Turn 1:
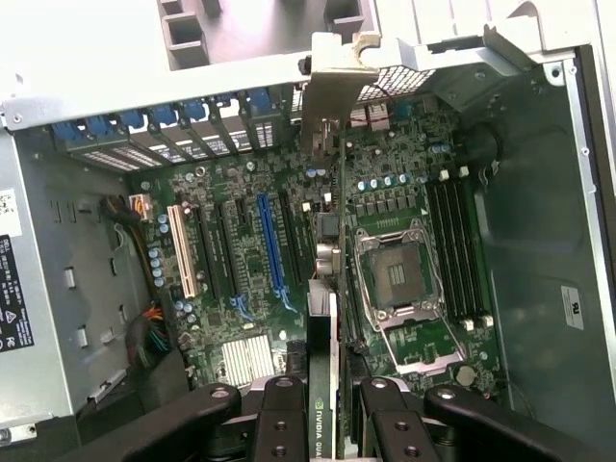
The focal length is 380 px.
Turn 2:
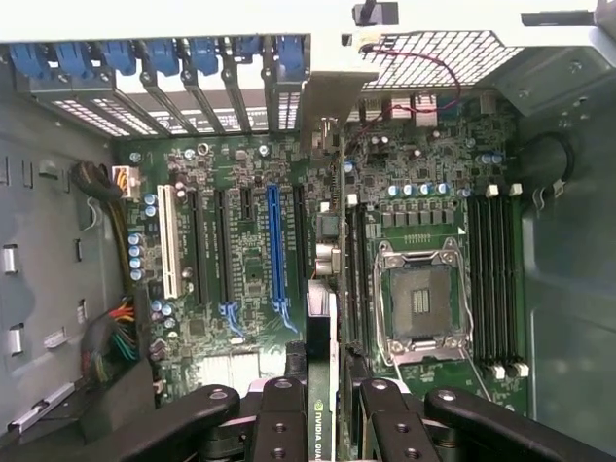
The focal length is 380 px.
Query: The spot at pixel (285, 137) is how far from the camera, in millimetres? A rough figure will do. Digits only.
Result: 308
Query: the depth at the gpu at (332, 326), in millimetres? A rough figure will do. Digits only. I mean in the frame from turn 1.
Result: 134
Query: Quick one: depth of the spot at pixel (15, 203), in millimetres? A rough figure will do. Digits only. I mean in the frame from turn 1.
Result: 211
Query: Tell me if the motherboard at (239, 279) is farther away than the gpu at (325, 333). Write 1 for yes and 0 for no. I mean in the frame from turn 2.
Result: 1
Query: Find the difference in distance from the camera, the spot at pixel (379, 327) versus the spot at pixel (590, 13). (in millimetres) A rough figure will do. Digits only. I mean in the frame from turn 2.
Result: 129
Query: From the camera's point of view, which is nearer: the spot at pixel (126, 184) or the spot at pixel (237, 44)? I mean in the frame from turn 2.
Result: spot at pixel (237, 44)
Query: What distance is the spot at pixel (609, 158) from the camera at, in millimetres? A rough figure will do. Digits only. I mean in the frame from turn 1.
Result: 228
